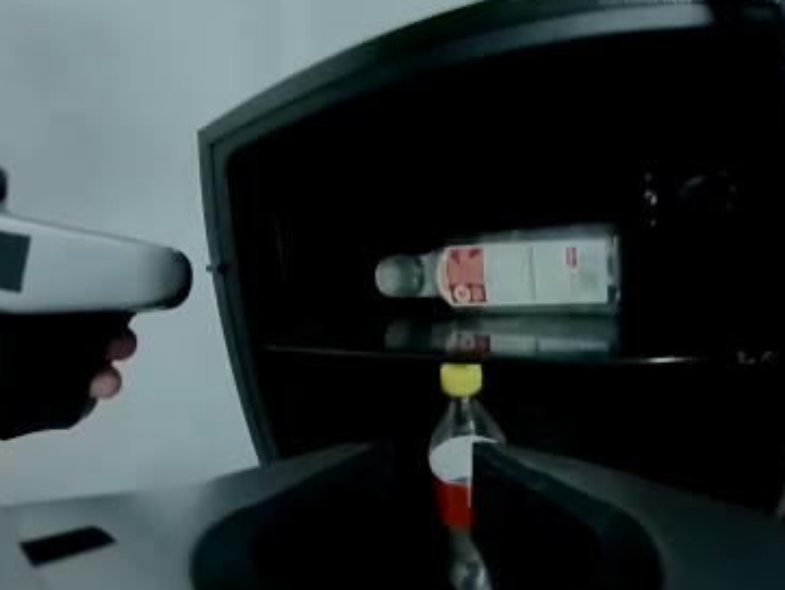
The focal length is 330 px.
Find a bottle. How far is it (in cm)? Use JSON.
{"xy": [521, 270], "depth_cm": 21.1}
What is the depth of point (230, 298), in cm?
22.2
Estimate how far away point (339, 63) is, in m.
0.160
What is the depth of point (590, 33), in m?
0.113
